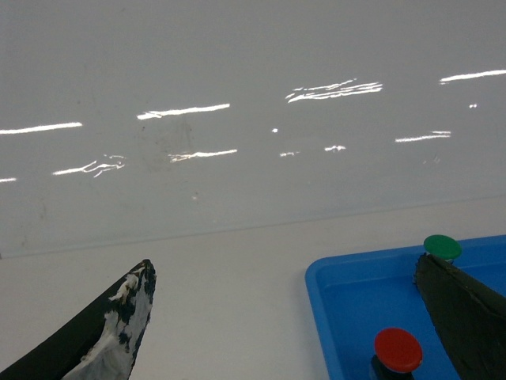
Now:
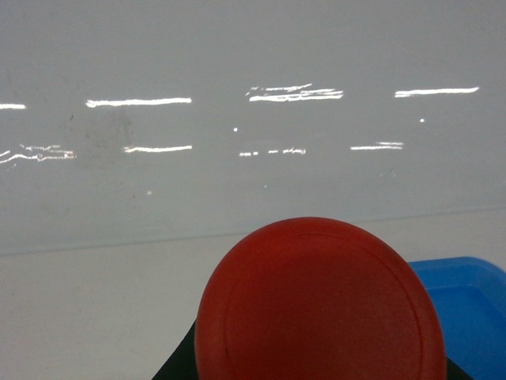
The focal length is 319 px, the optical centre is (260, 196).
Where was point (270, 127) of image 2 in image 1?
[315, 124]
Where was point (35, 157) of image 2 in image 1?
[116, 165]
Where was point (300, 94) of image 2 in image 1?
[340, 91]
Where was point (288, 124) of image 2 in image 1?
[332, 120]
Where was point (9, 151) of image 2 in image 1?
[95, 161]
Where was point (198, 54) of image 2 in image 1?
[246, 63]
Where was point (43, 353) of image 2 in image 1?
hidden
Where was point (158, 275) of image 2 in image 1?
[220, 261]
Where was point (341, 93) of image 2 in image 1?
[383, 86]
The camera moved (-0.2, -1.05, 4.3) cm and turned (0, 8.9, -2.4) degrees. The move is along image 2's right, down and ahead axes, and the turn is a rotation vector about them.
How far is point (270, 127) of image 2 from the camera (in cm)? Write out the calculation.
Same point in image 1: (315, 124)
Lens distortion: small
Without the rotation = (315, 124) rotated by (0, -8.9, 2.4) degrees = (268, 126)
Shift in x = 268 - 270 = -2 px, too small to triangulate
Estimated depth ≈ 48.6 cm
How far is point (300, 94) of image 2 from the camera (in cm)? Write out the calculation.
Same point in image 1: (340, 91)
Lens distortion: small
Without the rotation = (340, 91) rotated by (0, -8.9, 2.4) degrees = (293, 96)
Shift in x = 293 - 300 = -7 px, too small to triangulate
Estimated depth ≈ 48.0 cm
